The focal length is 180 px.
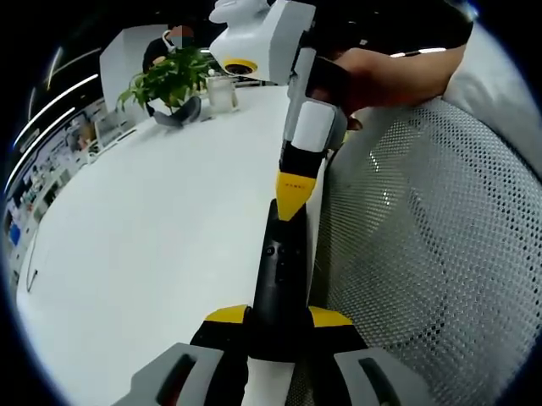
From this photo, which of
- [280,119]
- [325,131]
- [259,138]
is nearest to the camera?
[325,131]

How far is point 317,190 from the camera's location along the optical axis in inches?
8.64

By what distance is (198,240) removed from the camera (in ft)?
0.561

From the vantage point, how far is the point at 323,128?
0.097 meters

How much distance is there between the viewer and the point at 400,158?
0.130 m

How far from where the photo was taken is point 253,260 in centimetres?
15.5

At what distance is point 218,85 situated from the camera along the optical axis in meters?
0.442

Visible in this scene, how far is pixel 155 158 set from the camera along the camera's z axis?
0.320 m

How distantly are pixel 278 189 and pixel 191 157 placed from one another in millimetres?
257

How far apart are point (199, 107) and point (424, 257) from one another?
0.667 m

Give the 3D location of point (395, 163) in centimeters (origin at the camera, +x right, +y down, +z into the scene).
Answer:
(10.6, -4.9, 13.4)

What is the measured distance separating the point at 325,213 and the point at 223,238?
123 mm

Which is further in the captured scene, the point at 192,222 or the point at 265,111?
the point at 265,111

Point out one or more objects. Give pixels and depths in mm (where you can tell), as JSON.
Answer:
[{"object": "potted plant", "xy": [169, 78]}, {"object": "thin black cable", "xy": [35, 272]}, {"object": "white mesh chair", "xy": [423, 245]}, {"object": "white table", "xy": [152, 228], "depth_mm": 182}, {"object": "black remote control", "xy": [284, 262], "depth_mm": 127}, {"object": "glass", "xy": [222, 93]}]

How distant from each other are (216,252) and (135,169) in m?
0.330

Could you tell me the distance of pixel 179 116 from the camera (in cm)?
47.4

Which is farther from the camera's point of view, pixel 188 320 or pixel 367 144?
pixel 367 144

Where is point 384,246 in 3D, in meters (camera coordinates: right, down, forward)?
(0.083, 0.024, 0.124)
